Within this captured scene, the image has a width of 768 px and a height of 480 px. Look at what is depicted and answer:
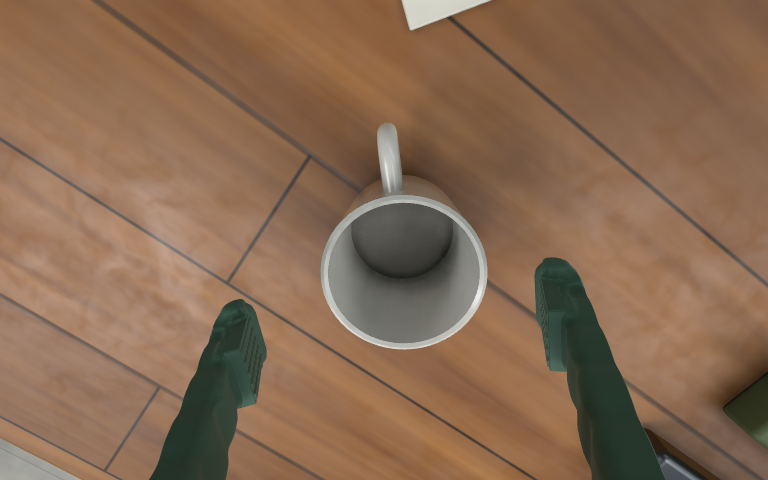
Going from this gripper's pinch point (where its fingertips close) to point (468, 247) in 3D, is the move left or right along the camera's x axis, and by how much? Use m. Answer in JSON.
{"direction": "right", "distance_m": 0.046}

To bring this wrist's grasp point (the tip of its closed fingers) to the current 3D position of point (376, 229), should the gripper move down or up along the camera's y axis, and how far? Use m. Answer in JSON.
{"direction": "up", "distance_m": 0.040}

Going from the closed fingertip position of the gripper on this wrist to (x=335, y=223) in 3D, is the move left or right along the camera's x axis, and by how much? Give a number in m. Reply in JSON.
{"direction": "left", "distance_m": 0.043}

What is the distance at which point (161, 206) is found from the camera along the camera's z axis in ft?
0.969

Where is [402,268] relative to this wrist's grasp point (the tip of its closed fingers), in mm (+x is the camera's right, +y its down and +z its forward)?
(10, -10, 123)

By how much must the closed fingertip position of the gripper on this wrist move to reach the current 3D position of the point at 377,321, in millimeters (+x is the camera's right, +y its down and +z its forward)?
(-9, 18, 59)

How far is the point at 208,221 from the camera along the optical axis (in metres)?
0.298

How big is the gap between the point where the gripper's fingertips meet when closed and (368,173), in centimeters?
13.7

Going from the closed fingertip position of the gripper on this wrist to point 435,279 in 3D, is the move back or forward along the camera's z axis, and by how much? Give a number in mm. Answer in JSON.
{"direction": "forward", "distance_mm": 103}

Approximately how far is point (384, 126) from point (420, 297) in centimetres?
12.1

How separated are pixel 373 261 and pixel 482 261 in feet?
0.380

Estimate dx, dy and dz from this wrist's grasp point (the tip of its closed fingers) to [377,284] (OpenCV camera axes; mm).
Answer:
(-10, 1, 106)

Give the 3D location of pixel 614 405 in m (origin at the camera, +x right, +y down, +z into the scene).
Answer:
(0.054, 0.039, 0.089)

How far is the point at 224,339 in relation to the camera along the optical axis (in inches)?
5.77

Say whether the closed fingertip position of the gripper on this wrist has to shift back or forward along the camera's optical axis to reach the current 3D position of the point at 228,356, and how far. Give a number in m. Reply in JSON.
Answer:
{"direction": "back", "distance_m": 0.036}

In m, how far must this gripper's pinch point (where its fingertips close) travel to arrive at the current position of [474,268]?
0.064

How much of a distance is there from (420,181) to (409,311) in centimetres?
8.7

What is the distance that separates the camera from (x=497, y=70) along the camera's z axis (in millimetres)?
257

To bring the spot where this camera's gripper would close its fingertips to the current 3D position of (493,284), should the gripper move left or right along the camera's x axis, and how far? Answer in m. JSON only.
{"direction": "right", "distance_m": 0.084}

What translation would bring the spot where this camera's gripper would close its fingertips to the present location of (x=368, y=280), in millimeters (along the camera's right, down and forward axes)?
(-16, -2, 103)
